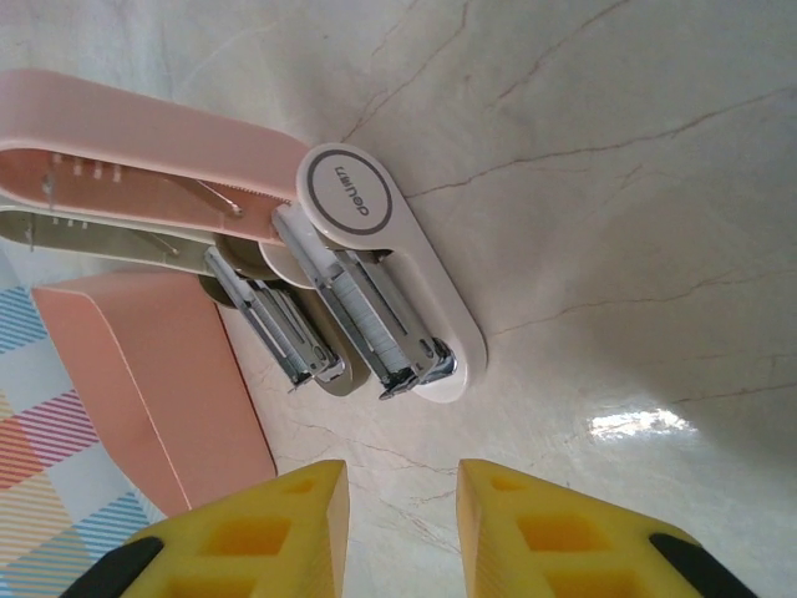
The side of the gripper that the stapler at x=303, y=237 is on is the left.
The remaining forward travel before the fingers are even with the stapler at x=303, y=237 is 2 inches.
